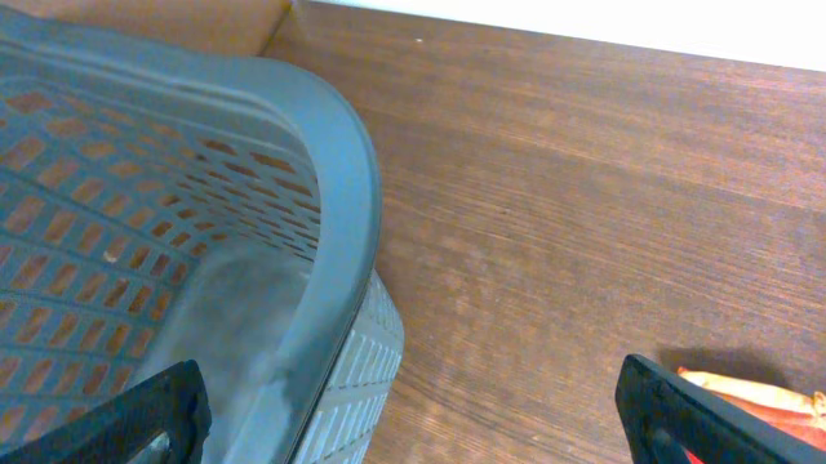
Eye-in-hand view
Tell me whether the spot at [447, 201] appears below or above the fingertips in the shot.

In the shot, the spot at [447, 201] is above the fingertips.

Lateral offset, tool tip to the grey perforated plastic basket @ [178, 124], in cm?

To line the gripper up with the grey perforated plastic basket @ [178, 124], it needs to move 12cm left.

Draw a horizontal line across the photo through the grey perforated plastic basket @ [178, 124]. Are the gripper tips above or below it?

The gripper tips appear below the grey perforated plastic basket @ [178, 124] in the photo.

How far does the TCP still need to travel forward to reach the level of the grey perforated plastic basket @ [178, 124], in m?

The approach depth from the fingertips to the grey perforated plastic basket @ [178, 124] is about 0.14m.

